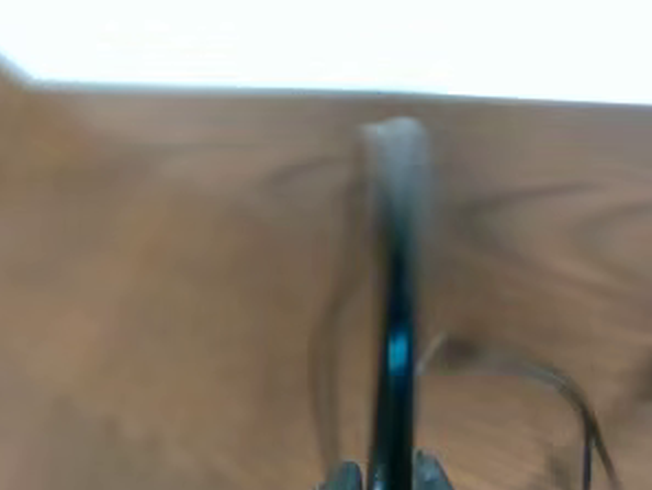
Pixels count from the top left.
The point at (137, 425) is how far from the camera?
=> Around 24.3 in.
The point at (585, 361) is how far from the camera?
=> Around 17.1 in.
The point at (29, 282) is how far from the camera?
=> Around 31.6 in.
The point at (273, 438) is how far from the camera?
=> Around 21.1 in.
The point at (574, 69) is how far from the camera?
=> Around 19.3 in.
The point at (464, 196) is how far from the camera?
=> Around 21.3 in.
